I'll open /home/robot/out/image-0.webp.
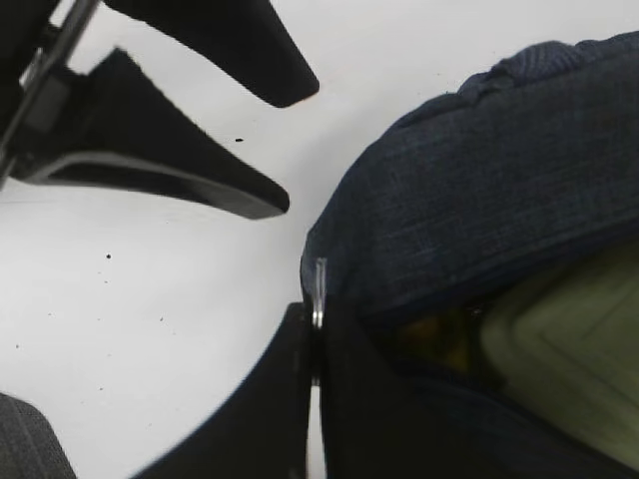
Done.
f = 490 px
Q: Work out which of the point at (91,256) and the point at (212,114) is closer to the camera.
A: The point at (91,256)
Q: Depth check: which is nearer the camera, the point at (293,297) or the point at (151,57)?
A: The point at (293,297)
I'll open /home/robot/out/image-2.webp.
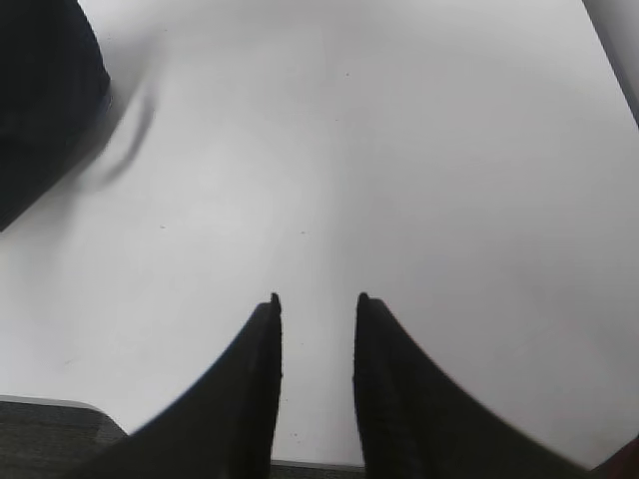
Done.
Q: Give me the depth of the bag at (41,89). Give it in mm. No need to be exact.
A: Approximately 381 mm
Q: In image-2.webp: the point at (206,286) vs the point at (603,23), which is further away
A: The point at (603,23)
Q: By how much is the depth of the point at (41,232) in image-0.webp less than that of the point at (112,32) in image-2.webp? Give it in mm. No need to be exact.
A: 188 mm
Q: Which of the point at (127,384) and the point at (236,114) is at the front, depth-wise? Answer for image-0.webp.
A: The point at (127,384)
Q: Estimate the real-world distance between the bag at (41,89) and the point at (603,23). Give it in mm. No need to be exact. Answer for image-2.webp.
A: Approximately 599 mm
